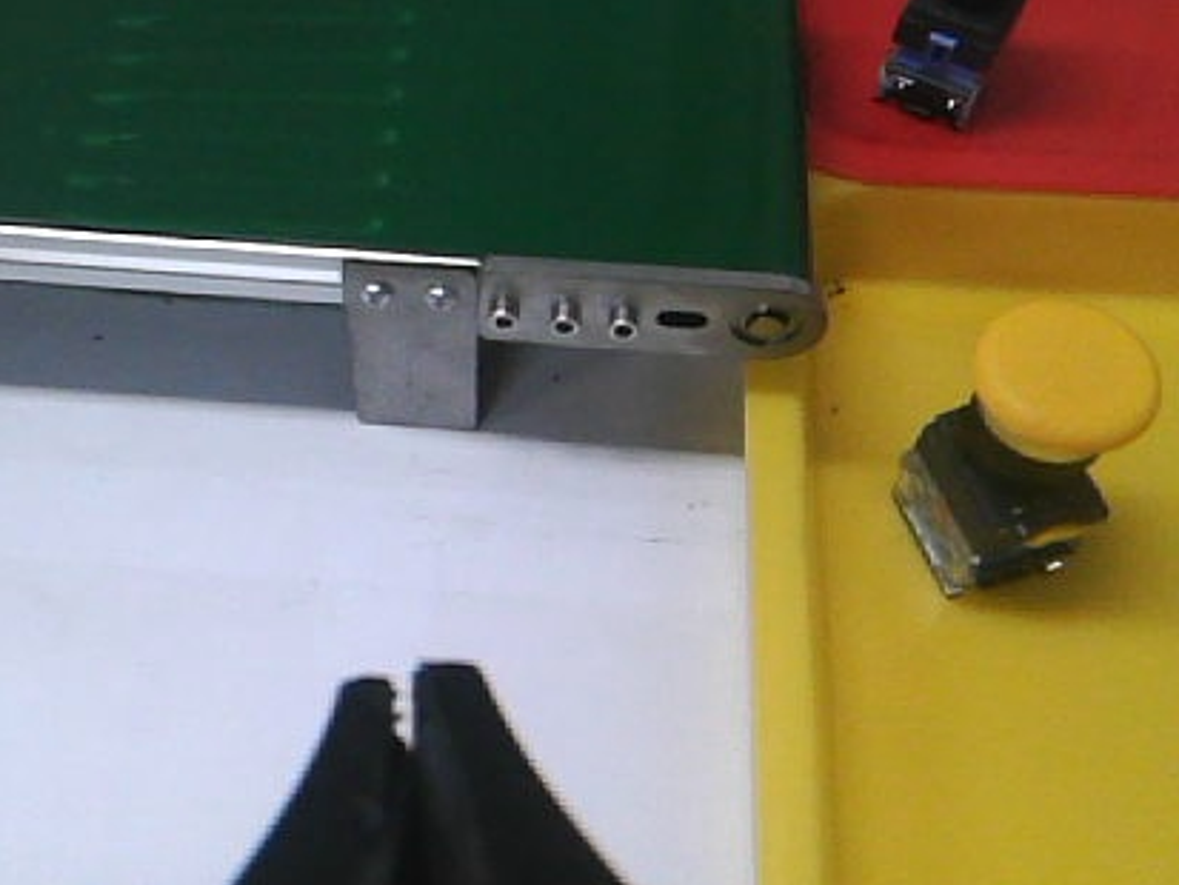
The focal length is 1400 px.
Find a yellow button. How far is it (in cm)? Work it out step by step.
Location: (1069, 381)
Edge pixels: (1066, 301), (1066, 461)
Apparent span = 461 - 301 = 160 px
Actual span ≈ 3.6 cm
Distance = focal length · actual span / apparent span = 1400 · 3.6 / 160 = 31.5 cm
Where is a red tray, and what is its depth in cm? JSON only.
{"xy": [1157, 72], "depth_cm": 44.9}
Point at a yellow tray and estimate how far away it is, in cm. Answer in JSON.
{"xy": [1043, 786], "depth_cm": 32.4}
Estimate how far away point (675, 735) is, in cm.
33.6
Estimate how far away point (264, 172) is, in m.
0.35
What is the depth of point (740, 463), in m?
0.38
